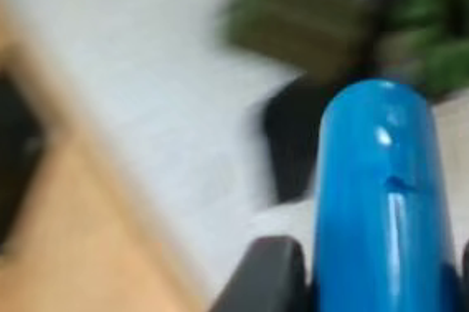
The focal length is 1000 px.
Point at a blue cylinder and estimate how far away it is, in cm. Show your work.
Pixel: (383, 264)
Edges: (315, 241), (449, 239)
Span in the image = √((449 − 315)² + (241 − 239)²) = 134 px
Real span ≈ 1.4 cm
Distance from the camera = focal length × real span / span in the image = 1000 × 1.4 / 134 = 10.4 cm
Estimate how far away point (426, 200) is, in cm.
10.8
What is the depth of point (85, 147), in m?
0.498
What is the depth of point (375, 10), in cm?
33.2
